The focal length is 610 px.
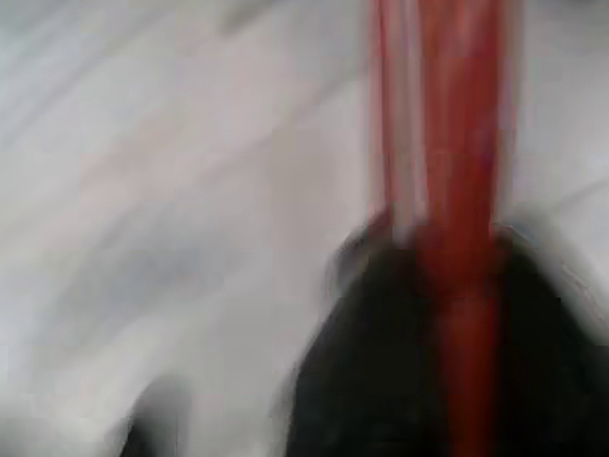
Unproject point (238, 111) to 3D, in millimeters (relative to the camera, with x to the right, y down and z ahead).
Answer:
(-87, -158, 832)

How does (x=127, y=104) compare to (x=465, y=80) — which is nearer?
(x=465, y=80)

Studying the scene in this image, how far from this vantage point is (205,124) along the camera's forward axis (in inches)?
33.11

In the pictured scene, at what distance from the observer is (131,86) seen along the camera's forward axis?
34.85 inches

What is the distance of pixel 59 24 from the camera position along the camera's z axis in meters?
0.948

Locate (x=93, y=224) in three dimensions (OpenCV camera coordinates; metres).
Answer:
(-0.281, -0.006, 0.852)

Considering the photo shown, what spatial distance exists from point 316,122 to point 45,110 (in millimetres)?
407

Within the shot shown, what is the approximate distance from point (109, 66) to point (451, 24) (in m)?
0.912

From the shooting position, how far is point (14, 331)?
0.849m

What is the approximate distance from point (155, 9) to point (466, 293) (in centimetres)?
92.4

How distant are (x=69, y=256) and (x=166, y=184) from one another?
0.530 feet

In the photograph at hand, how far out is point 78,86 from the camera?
2.985 ft

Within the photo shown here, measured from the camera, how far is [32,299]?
851mm

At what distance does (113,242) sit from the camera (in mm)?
837

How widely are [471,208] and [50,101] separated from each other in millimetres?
947

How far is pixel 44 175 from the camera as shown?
89.2 centimetres

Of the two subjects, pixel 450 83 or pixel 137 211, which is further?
pixel 137 211

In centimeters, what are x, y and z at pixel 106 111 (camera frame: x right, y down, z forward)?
(-27.7, -16.5, 88.7)

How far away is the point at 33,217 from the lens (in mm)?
880

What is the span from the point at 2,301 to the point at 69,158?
0.698ft
